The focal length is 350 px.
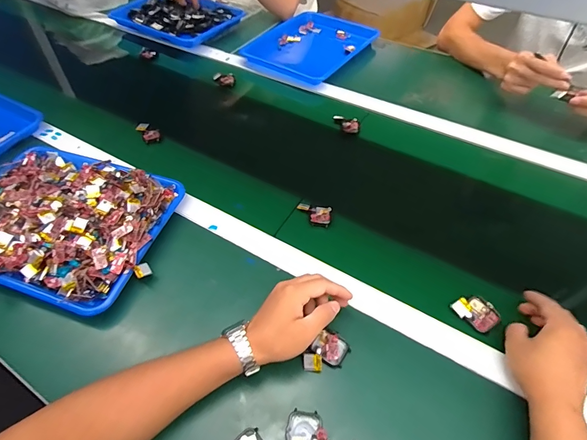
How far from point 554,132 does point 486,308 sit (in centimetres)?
52.4

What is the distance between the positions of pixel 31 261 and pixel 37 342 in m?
0.115

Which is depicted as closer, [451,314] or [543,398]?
[543,398]

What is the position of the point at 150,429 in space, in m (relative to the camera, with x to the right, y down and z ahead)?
(-0.149, 0.218, 0.355)

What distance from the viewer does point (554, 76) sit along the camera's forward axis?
0.668 metres

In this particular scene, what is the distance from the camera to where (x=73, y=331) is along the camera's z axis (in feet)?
1.411

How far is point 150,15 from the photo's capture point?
90.9cm

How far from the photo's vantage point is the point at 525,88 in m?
0.712

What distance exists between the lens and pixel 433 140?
3.398 ft

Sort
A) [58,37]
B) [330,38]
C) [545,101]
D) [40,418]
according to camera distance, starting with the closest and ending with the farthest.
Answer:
[40,418], [545,101], [330,38], [58,37]

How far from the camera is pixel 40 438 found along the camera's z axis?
30.7 cm

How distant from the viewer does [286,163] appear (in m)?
1.321

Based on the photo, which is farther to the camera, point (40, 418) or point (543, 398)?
point (543, 398)

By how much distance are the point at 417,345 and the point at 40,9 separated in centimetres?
144.2

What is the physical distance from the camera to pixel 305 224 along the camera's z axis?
564 mm

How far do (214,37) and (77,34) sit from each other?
481 millimetres

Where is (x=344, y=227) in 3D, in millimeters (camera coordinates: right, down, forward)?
(78, 12, 557)

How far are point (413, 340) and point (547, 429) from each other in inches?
5.67

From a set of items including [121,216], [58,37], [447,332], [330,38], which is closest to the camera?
[447,332]

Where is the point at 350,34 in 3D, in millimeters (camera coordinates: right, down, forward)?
(150, -497, 946)

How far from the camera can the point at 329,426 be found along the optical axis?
0.393m

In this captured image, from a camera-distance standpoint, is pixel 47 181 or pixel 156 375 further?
pixel 47 181

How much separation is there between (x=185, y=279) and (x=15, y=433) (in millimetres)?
243
